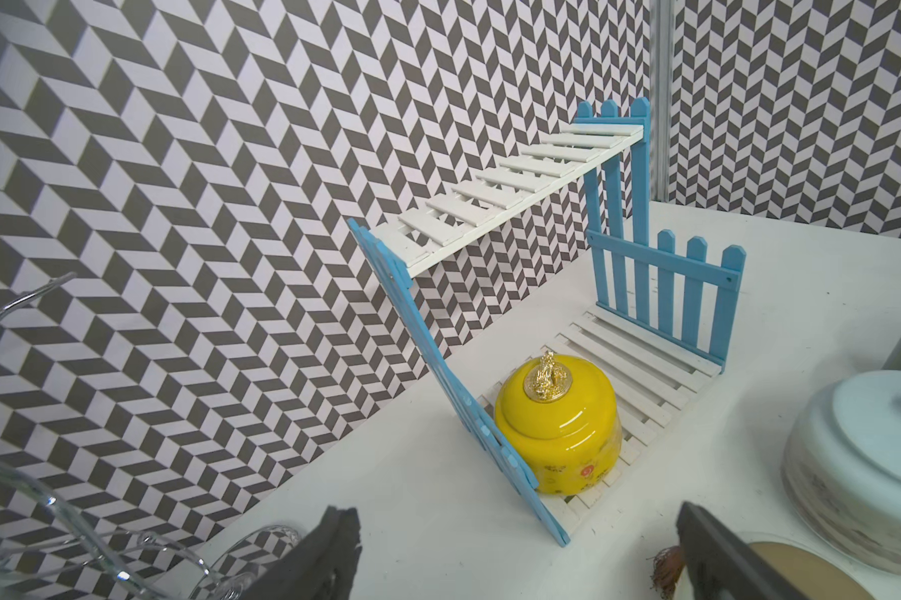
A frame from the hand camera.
is the yellow canister left of the jaws Answer: no
lateral delta fingertips to the gold knob
Answer in a sentence. Answer: Lining my fingers up with the gold knob takes a sideways move of 4.7 centimeters to the right.
How far does the arm still need to advance before the fingertips are even with the gold knob? Answer in a sentence. Answer: The gripper's remaining advance to be level with the gold knob is 21.5 centimeters.
